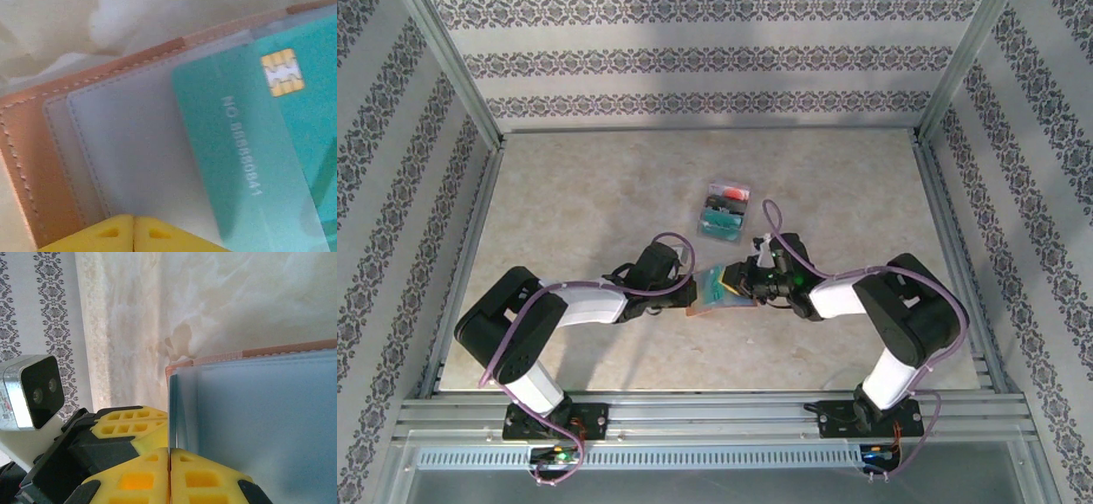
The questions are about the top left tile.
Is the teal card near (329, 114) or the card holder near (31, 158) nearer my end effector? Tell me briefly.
I'd say the card holder.
